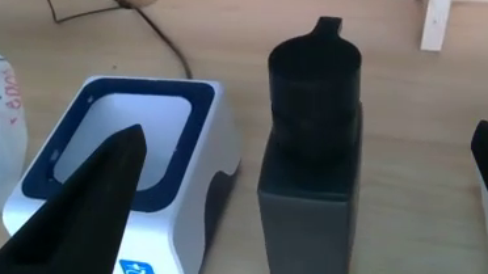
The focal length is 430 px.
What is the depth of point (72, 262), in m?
0.08
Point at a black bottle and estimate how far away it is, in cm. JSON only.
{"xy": [312, 152], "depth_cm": 13.7}
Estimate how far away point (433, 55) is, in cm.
34.1
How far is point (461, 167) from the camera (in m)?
0.26
